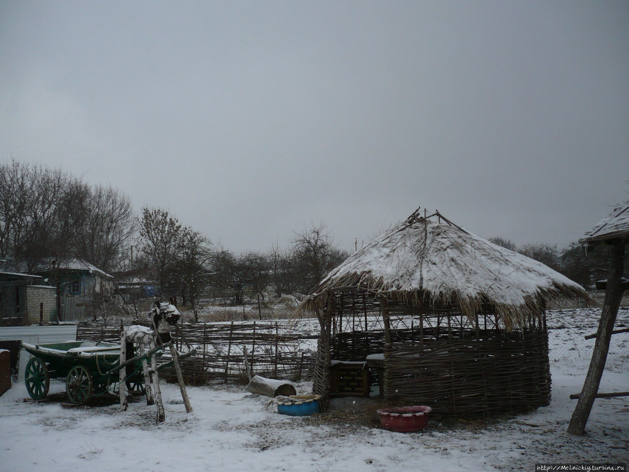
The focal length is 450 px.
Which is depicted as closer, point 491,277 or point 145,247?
point 491,277

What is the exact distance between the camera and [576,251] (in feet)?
115

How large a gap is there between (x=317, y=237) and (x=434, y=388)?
17.5 meters

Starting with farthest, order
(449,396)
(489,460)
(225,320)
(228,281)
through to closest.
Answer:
(228,281) > (225,320) > (449,396) > (489,460)

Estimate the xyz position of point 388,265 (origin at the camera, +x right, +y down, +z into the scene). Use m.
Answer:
(1.37, 0.54, 8.38)

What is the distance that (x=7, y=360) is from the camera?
33.0 feet

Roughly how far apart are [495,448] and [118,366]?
667 centimetres

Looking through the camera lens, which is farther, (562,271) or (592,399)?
(562,271)

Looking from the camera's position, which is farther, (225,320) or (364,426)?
(225,320)

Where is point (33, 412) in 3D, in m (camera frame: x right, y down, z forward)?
(-5.27, 3.31, 8.49)

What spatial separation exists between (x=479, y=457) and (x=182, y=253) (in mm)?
24911

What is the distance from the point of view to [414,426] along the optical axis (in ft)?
22.1

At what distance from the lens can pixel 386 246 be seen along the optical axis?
9.20m

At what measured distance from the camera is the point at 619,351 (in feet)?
41.9

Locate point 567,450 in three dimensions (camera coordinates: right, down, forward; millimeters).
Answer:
(3152, 2668, 5641)

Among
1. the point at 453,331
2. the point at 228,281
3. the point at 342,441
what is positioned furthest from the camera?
the point at 228,281

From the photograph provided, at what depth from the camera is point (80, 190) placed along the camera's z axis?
105ft

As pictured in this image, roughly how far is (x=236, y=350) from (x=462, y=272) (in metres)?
7.90

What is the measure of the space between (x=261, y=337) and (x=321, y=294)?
10.2 ft

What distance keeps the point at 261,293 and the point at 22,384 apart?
16814 mm

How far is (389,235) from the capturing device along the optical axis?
375 inches

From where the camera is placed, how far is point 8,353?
394 inches

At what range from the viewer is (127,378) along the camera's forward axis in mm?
8711
